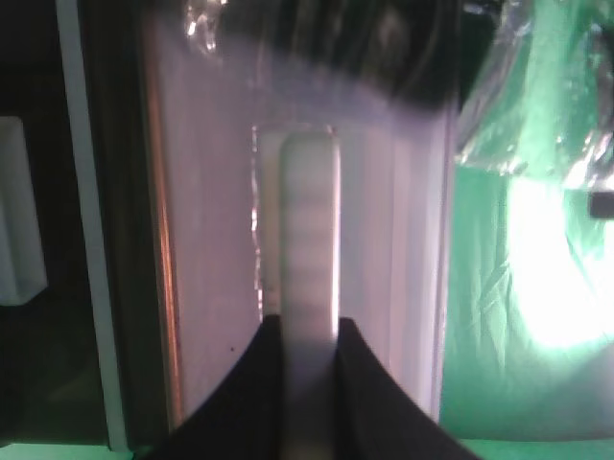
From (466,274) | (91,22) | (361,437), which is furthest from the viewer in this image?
(466,274)

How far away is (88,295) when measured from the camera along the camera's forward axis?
0.298 metres

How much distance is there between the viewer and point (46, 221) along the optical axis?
0.291m

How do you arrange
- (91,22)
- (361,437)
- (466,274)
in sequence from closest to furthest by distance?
(361,437) < (91,22) < (466,274)

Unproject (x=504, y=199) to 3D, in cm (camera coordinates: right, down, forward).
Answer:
(21.3, -1.4, 51.7)

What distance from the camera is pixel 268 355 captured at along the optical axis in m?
0.094

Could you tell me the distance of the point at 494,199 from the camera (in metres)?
0.517

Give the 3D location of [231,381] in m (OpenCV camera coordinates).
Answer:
(-0.014, 0.030, 0.084)

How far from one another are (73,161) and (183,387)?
15.5 cm

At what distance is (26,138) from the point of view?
0.922 feet

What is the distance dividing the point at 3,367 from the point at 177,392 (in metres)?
0.114

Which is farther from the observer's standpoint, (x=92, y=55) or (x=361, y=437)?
(x=92, y=55)

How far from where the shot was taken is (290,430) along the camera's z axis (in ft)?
0.326

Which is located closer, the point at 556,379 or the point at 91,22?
the point at 91,22

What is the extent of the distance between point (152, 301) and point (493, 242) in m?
0.385

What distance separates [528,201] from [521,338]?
165 millimetres

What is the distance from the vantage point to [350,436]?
8.4 cm

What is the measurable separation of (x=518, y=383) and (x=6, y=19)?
0.610 meters

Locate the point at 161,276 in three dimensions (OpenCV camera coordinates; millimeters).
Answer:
(-90, 39, 289)

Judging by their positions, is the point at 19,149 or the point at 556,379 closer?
the point at 19,149

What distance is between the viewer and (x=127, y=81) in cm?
26.9

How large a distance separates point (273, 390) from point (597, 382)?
2.067 ft

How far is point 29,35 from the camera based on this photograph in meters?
0.267
